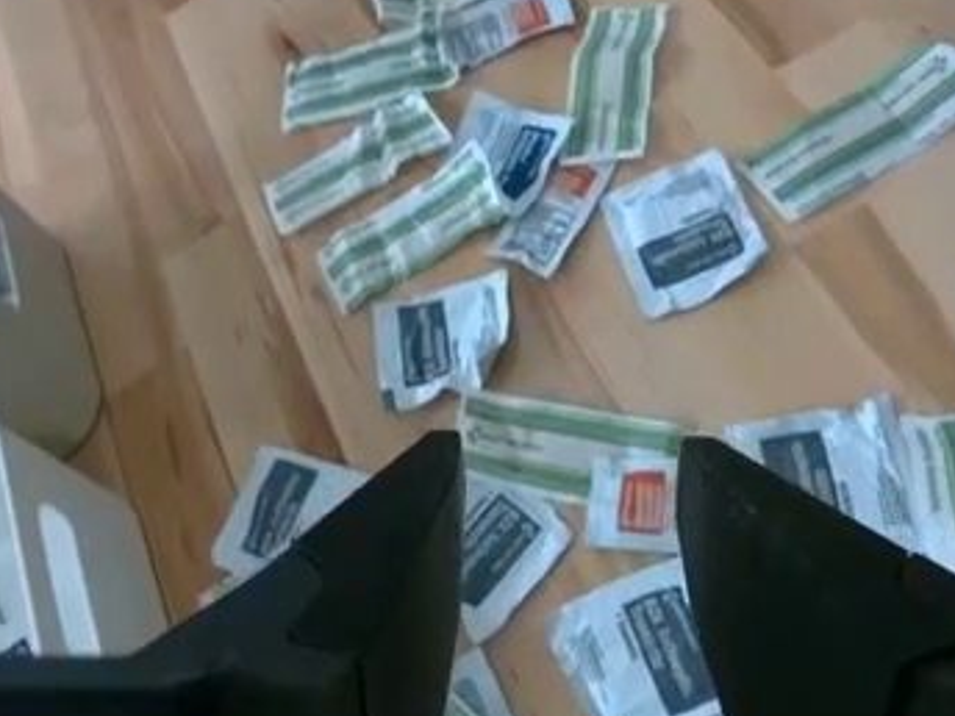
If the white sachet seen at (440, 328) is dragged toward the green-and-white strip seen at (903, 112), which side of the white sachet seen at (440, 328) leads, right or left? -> right
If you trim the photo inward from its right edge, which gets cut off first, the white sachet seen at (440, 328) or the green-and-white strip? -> the green-and-white strip
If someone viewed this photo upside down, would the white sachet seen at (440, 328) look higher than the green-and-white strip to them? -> yes
